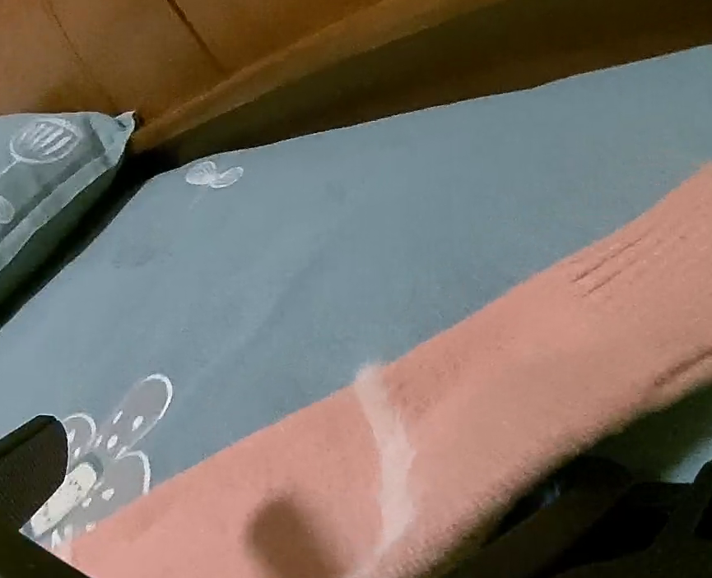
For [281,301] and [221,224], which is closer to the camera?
[281,301]

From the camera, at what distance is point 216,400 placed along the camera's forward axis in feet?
0.824

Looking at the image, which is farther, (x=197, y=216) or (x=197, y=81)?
(x=197, y=81)

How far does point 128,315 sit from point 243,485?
0.269 meters

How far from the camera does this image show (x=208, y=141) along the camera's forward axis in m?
0.581

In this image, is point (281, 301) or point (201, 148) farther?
point (201, 148)

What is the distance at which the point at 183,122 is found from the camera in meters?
0.578

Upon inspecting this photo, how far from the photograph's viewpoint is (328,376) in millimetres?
220

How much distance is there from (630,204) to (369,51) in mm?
220

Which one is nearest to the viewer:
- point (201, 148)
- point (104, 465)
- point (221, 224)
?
point (104, 465)

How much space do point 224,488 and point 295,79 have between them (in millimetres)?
330

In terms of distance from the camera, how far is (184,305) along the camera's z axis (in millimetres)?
353

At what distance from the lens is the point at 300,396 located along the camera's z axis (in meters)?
0.220

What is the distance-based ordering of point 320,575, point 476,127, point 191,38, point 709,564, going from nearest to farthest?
point 709,564, point 320,575, point 476,127, point 191,38

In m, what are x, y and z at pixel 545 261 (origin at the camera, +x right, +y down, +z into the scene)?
(0.064, -0.009, 0.199)

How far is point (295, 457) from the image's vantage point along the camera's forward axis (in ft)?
0.518

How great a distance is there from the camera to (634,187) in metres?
0.198

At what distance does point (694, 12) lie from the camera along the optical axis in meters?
0.223

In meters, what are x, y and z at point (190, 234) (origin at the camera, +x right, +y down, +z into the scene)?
(-0.125, -0.041, 0.451)

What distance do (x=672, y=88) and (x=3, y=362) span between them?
561 millimetres

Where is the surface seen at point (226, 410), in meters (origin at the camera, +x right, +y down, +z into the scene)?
(-0.052, 0.050, 0.241)

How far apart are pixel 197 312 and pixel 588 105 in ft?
0.758

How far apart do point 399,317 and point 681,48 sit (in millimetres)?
186
